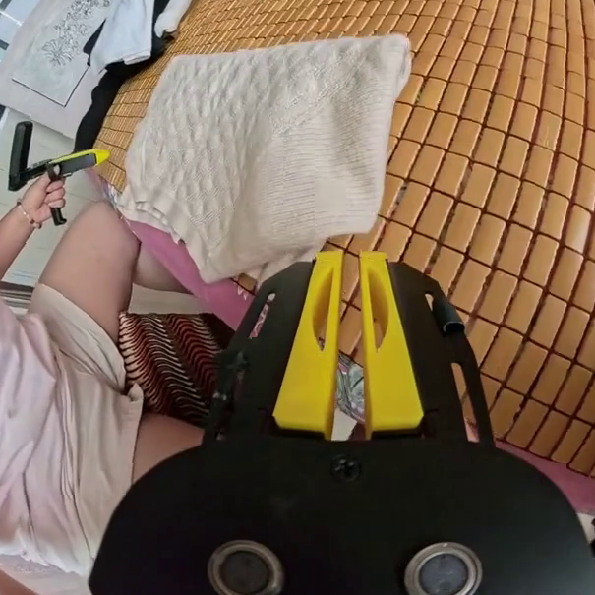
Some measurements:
Can you tell how far the surface at column 469, row 290 is from the camera (metres)? Roughly is fine. Leave out the unit. 0.20
What is the depth value of the surface at column 426, row 48 (metres)? Roughly is fine. Leave out the unit. 0.21
distance from camera to the surface at column 408, row 401 (metres)? Roughly is fine. Leave out the unit. 0.06
I want to know how far the surface at column 428, row 121 is from the camera. (Unit: metres) Roughly is fine. Leave out the unit. 0.22
